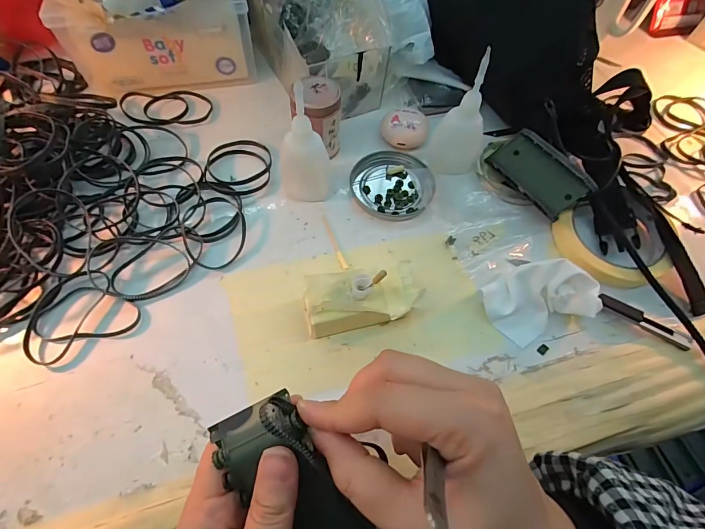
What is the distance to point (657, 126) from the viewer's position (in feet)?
1.36

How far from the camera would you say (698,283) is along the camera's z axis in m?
0.31

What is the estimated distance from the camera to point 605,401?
0.869 ft

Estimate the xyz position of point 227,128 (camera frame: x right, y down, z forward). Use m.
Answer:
(-0.131, -0.142, 0.384)

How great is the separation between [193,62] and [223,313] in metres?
0.28

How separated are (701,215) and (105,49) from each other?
23.65 inches

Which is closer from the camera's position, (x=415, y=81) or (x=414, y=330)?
(x=414, y=330)

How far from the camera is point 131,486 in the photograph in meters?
0.23

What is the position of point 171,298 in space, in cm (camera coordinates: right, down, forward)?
(-14.3, 2.7, 29.0)

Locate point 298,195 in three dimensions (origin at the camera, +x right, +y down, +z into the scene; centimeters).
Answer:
(-4.9, -6.3, 33.5)

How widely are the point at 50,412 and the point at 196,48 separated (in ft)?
1.14

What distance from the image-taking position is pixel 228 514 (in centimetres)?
17.3

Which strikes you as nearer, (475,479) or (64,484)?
(475,479)

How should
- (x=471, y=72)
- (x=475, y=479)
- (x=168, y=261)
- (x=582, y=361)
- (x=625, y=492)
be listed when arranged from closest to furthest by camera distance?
1. (x=475, y=479)
2. (x=625, y=492)
3. (x=582, y=361)
4. (x=168, y=261)
5. (x=471, y=72)

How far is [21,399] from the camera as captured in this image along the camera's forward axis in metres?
0.25

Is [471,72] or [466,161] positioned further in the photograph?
[471,72]

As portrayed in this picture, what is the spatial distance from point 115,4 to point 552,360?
0.44 m

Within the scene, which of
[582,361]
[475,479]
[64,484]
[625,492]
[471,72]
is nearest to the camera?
[475,479]

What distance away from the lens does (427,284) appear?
0.992 ft

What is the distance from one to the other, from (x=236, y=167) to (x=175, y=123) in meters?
0.09

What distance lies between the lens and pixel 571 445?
250 mm

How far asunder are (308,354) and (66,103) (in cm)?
32.4

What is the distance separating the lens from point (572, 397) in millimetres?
265
